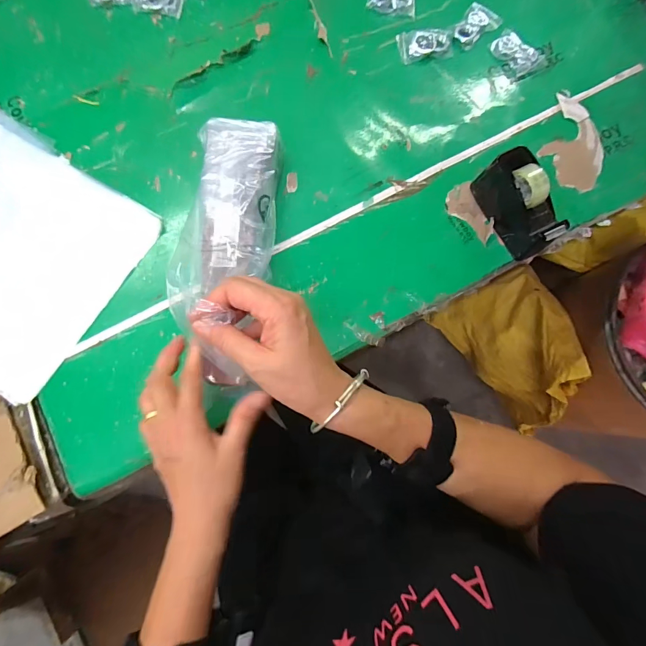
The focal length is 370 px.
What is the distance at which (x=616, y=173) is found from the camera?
0.46 metres

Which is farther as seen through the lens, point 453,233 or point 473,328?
point 473,328

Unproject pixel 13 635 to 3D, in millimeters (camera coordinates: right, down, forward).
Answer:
(-361, 365, 429)

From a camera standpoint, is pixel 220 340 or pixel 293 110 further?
pixel 293 110

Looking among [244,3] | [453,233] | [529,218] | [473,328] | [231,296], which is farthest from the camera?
[473,328]

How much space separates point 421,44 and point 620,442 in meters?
1.04

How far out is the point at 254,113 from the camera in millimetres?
481

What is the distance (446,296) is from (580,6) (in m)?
0.46

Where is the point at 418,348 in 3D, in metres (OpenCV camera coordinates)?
(0.271, 0.072, 1.044)

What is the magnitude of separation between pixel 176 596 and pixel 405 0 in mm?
723

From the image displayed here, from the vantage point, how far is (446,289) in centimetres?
44.4

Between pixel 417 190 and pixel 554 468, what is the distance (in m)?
0.34

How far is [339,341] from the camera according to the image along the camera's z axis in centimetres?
43.3

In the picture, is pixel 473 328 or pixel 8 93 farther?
pixel 473 328

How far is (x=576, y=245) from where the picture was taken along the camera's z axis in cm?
86.9

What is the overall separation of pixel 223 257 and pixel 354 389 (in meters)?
0.21

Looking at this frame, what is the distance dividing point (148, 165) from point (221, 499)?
1.349ft

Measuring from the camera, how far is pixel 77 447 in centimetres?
40.6

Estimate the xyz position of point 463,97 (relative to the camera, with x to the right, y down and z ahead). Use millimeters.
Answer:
(185, -296, 484)

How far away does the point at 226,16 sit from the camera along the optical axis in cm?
51.3

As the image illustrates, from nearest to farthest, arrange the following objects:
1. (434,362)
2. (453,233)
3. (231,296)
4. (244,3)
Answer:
(231,296) < (453,233) < (244,3) < (434,362)

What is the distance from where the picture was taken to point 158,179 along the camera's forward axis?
46.8 cm

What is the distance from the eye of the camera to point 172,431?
1.047 feet
